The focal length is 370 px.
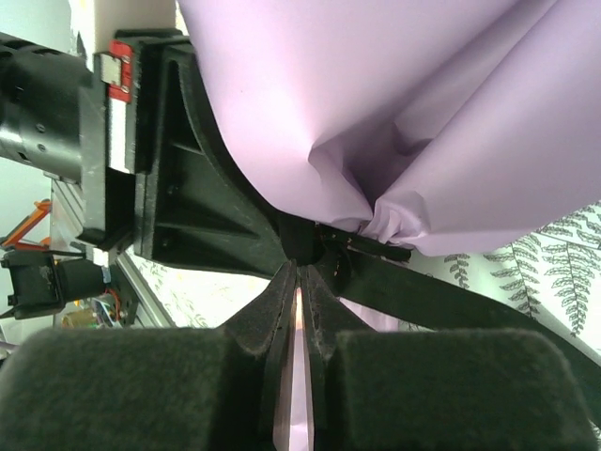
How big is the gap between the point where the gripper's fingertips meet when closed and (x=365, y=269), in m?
0.049

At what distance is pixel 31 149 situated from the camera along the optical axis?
0.160m

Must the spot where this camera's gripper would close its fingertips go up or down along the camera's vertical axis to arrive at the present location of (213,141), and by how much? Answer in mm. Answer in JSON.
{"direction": "up", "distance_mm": 54}

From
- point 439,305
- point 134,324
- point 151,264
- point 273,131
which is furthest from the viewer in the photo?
point 134,324

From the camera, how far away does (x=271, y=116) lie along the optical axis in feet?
0.409

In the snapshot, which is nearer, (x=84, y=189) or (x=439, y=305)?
(x=84, y=189)

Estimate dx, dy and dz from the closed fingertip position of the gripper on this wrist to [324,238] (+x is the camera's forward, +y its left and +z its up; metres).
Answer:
(0.039, -0.013, 0.012)

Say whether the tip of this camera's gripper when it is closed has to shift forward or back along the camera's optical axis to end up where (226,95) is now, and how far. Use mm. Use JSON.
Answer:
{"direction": "back", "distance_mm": 25}

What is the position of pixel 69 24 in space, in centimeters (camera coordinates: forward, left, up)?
(62.9, 40.0, 34.3)

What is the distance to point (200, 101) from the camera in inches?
5.74

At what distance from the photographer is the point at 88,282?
53.8 cm

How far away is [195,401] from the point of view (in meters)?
0.034

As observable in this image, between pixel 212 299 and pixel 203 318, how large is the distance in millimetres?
33

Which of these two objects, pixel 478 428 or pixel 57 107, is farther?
pixel 57 107

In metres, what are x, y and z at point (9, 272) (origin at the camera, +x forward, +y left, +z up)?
(0.468, 0.374, -0.061)

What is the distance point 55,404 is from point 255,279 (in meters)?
0.303

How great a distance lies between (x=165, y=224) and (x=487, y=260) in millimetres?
165

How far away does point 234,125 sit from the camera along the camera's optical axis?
0.129m

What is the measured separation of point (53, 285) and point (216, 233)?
45.4cm

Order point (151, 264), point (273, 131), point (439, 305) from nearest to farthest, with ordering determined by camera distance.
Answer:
point (273, 131) → point (439, 305) → point (151, 264)

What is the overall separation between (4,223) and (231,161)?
31.85 inches

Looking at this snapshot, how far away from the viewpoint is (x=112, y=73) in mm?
128

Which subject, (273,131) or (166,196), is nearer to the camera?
(273,131)

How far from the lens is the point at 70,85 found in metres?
0.153

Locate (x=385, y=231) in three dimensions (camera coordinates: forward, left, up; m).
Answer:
(0.175, -0.039, -0.004)

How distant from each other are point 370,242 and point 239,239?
0.213 ft

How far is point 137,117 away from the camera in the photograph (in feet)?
0.447
